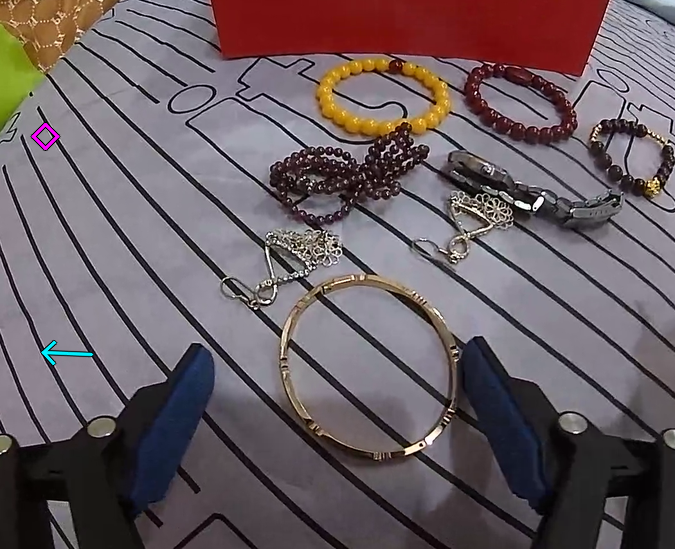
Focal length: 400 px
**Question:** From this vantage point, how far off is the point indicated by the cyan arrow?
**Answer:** Approx. 121 mm.

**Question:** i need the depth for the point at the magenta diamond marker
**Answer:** Approx. 176 mm.

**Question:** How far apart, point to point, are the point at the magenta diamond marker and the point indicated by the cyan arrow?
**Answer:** Approx. 136 mm.

